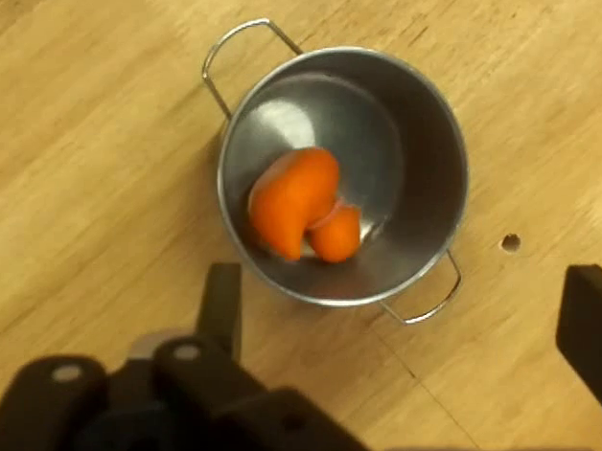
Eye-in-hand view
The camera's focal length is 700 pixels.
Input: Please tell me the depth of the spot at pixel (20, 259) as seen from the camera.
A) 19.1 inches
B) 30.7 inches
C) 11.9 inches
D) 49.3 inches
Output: C
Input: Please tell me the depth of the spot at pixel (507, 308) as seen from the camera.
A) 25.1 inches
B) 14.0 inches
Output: B
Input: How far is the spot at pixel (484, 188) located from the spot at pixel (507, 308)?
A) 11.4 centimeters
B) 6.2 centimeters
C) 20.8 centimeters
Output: B
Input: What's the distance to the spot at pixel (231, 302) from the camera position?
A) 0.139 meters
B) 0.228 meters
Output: A
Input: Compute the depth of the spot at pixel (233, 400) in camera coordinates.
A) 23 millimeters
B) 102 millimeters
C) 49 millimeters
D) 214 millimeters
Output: B
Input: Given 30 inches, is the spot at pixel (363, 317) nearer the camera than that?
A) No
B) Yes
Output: B
